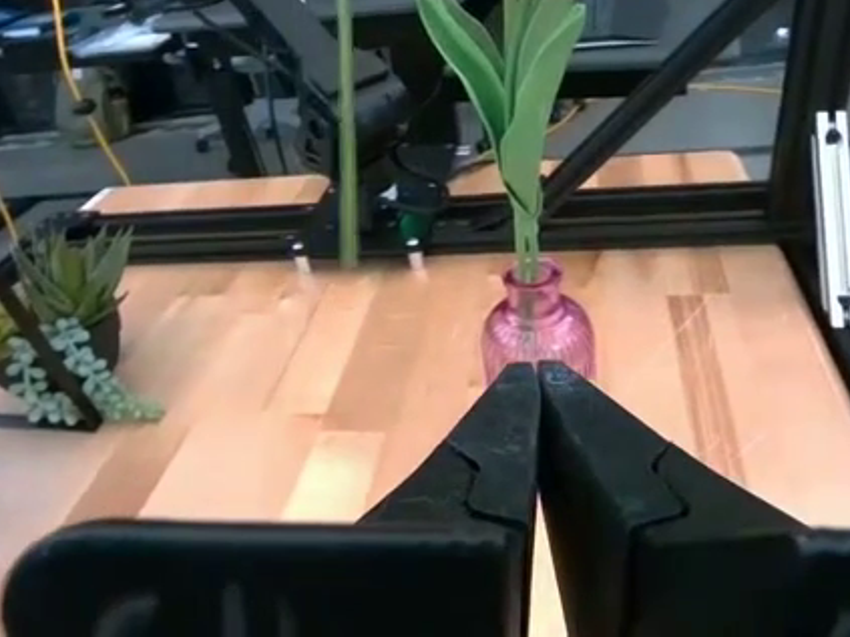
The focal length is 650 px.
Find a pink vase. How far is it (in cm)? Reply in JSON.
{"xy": [533, 332], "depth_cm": 33.0}
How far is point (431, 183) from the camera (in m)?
0.61
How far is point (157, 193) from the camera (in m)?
0.77
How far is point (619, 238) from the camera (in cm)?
55.4
